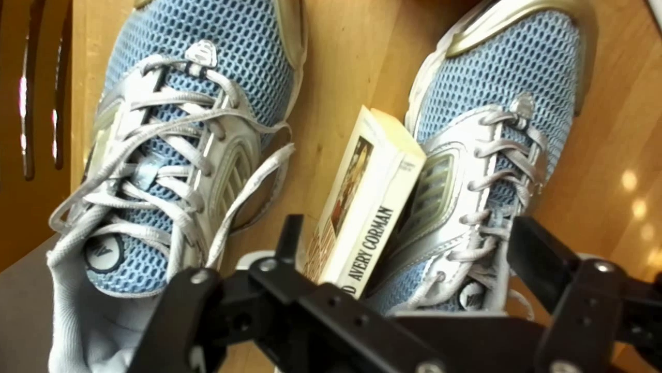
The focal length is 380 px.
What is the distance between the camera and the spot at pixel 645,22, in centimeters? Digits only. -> 25.4
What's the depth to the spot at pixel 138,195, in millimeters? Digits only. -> 170
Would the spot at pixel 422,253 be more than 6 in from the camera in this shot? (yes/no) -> Yes.
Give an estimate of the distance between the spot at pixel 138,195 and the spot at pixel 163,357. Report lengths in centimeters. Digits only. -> 10.8
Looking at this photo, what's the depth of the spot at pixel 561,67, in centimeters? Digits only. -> 19.9
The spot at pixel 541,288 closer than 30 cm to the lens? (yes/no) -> Yes.
